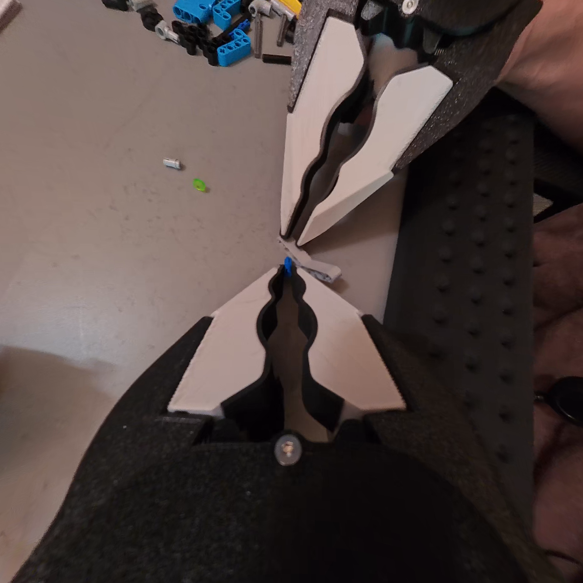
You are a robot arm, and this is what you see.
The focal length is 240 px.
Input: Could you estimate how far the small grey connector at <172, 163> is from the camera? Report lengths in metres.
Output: I'd say 0.159 metres.
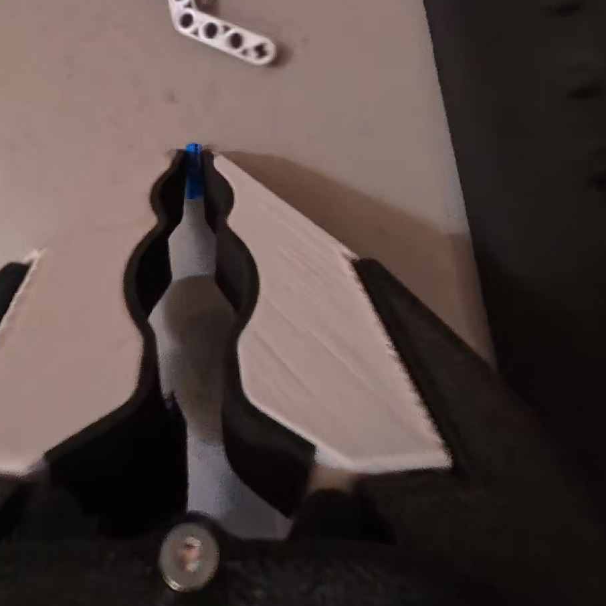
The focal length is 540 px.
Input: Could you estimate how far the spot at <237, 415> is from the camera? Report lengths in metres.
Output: I'd say 0.077 metres.
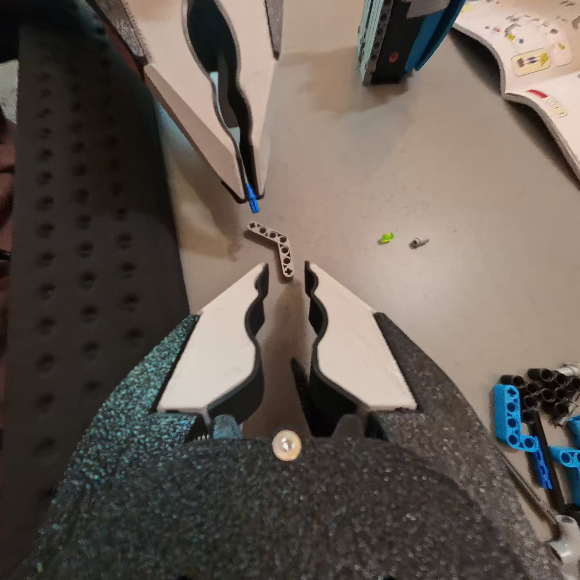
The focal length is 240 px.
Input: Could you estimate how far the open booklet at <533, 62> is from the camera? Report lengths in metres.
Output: I'd say 0.206 metres.
